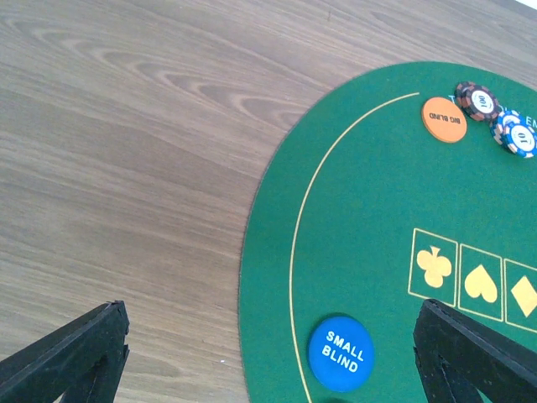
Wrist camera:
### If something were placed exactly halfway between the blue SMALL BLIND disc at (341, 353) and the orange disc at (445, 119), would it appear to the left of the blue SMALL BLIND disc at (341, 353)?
No

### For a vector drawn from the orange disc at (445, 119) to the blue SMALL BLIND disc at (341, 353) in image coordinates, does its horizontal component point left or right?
Left

